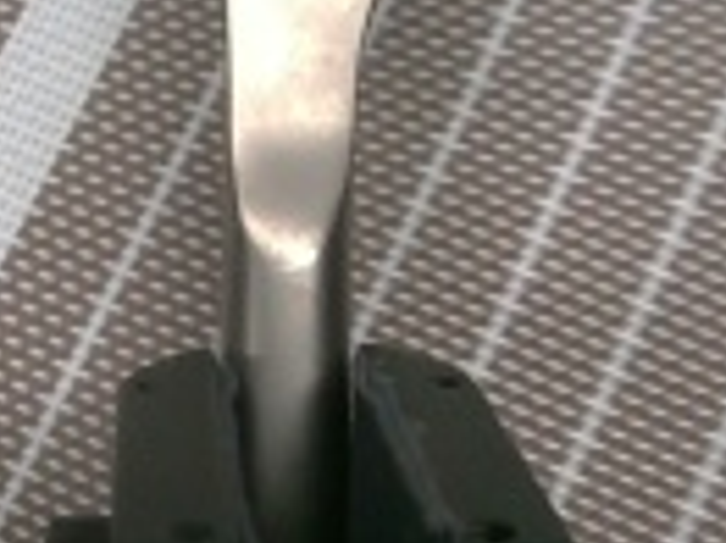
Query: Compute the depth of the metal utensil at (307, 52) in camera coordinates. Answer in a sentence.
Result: The metal utensil at (307, 52) sits 10.0 cm from the camera.
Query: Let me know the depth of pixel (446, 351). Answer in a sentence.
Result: Measured from the camera, pixel (446, 351) is 12.8 cm away.
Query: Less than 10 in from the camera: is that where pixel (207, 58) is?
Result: Yes.
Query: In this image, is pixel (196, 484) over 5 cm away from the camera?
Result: Yes.
